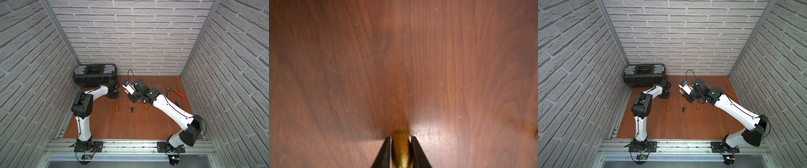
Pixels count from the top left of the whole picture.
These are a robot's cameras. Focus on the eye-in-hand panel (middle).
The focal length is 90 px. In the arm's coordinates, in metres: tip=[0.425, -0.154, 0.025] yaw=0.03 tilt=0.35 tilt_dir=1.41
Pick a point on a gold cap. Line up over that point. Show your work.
Gold cap: pixel (400, 148)
Where the gripper would land: (401, 139)
Error right in the image ~ -0.002 m
Error up in the image ~ 0.005 m, after correcting for the viewing angle (in raw pixels, the point is below the landing spot)
Image right, in the arm's axes = (cos(yaw), sin(yaw)) = (cos(0.03), sin(0.03)) = (1.000, 0.030)
Image up, in the arm's axes = (-sin(yaw), cos(yaw)) = (-0.030, 1.000)
Move = error right * image right + error up * image up = -0.002 * (1.000, 0.030) + 0.005 * (-0.030, 1.000) = (-0.002, 0.005) m
Target = tip + move = (0.425, -0.154) + (-0.002, 0.005) = (0.423, -0.149) m
Distance to move = sqrt((-0.002)**2 + 0.005**2) = 0.005 m
Lined up already (within 0.02 m)? 0.005 < 0.02, so yes
